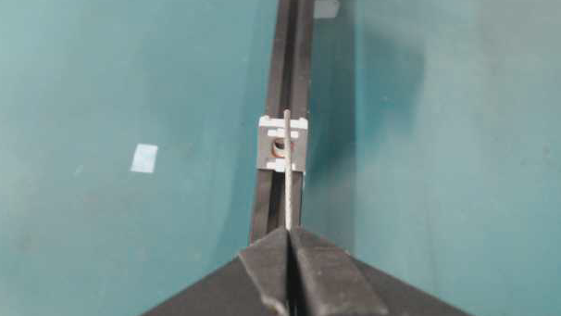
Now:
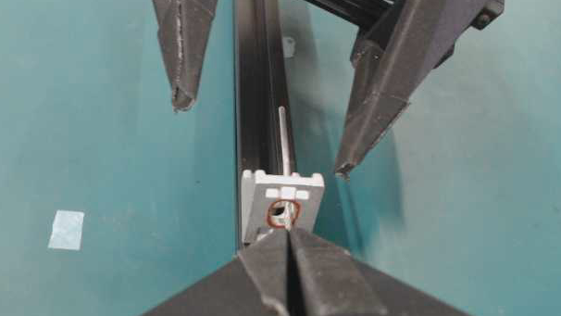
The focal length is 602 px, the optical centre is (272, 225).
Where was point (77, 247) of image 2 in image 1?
[151, 171]
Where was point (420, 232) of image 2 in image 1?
[420, 162]
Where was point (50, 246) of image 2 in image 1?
[131, 169]
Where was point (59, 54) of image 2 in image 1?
[143, 18]
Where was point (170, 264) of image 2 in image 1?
[217, 184]
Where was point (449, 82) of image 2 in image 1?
[475, 29]
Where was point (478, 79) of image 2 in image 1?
[504, 25]
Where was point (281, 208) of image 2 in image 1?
[281, 143]
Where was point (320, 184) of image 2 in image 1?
[305, 127]
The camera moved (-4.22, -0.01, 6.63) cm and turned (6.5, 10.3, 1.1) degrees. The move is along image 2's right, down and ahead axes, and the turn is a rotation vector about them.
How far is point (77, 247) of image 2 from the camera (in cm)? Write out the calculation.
In image 1: (151, 171)
Lens distortion: small
Without the rotation = (151, 171) rotated by (-6.5, -10.3, -1.1) degrees = (33, 242)
Parallax in x = 33 − 77 = -44 px
Pixels from centre = 33 − 272 = -239 px
Depth = (focal length × move right − pixels from centre × move ahead) ÷ parallax = (602 × (-4.22) − (-239) × 6.63) ÷ (-44) = (-2540.44 − (-1584.57)) ÷ (-44) = -955.87 ÷ (-44) = 21.7 cm
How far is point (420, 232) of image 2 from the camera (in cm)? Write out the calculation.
In image 1: (420, 162)
Lens distortion: small
Without the rotation = (420, 162) rotated by (-6.5, -10.3, -1.1) degrees = (308, 230)
Parallax in x = 308 − 420 = -112 px
Pixels from centre = 308 − 272 = 36 px
Depth = (focal length × move right − pixels from centre × move ahead) ÷ parallax = (602 × (-4.22) − 36 × 6.63) ÷ (-112) = (-2540.44 − 238.68) ÷ (-112) = -2779.12 ÷ (-112) = 24.8 cm
